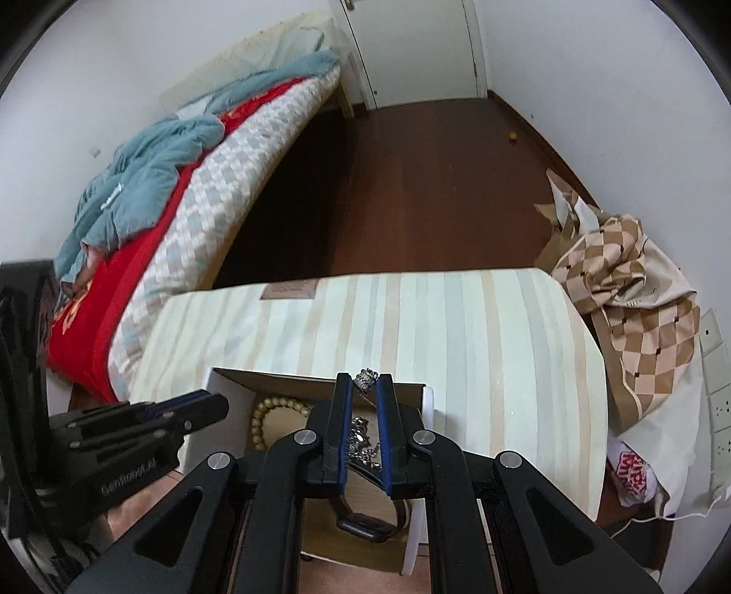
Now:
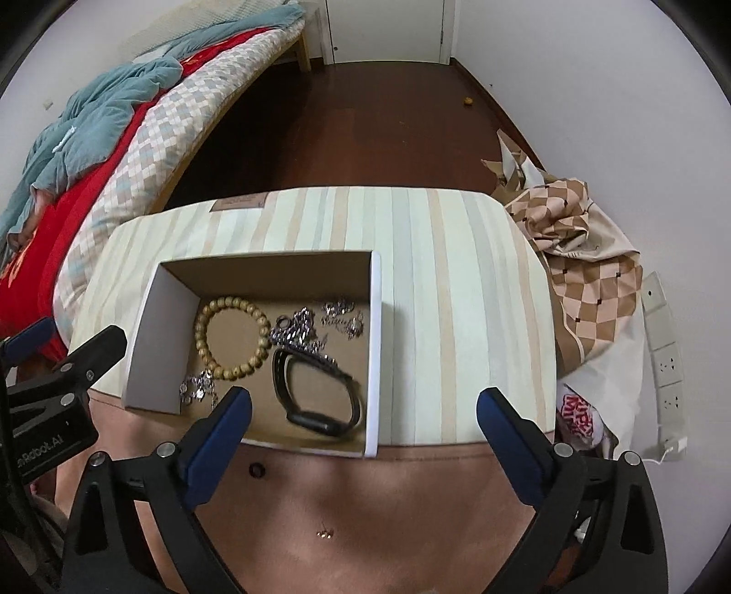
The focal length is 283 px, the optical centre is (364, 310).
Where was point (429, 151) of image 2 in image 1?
[481, 197]
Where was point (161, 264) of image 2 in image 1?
[214, 367]
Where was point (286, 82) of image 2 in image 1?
[332, 131]
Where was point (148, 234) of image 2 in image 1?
[201, 312]
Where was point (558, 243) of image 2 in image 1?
[616, 293]
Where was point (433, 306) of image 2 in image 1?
[486, 410]
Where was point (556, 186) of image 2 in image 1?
[611, 229]
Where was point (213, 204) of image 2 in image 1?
[263, 288]
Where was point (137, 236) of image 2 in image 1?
[190, 312]
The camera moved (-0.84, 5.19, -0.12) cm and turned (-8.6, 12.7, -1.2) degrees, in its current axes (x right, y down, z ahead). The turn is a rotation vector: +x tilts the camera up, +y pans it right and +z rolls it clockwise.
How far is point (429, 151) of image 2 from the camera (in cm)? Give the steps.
Match in image 1: (481, 197)
Lens distortion: too large to triangulate
Depth ~ 96.1 cm
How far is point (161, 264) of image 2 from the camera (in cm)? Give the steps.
Match in image 1: (214, 367)
Lens distortion: too large to triangulate
Depth ~ 18.1 cm
